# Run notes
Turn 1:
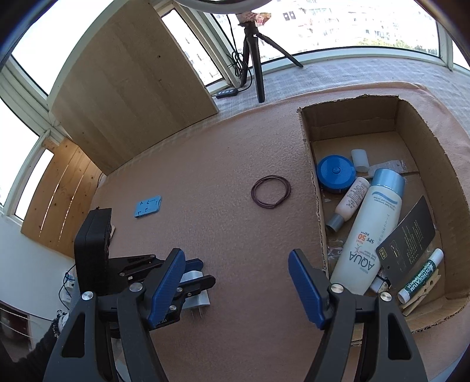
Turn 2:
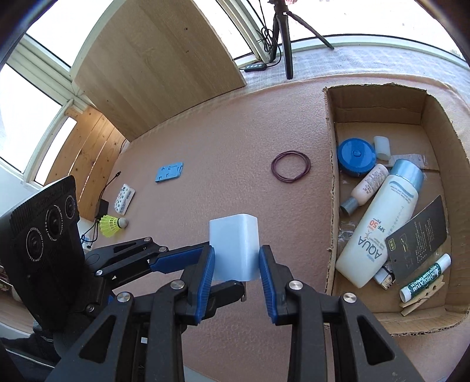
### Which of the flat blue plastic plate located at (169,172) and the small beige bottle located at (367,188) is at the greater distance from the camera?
the flat blue plastic plate

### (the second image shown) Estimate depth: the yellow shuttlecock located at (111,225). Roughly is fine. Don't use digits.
fifteen inches

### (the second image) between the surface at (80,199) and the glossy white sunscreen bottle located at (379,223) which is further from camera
the surface at (80,199)

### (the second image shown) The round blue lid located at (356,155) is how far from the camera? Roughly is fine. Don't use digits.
seven inches

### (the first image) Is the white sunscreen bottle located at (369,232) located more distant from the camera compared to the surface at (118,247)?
no

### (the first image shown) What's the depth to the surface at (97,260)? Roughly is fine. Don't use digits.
four inches

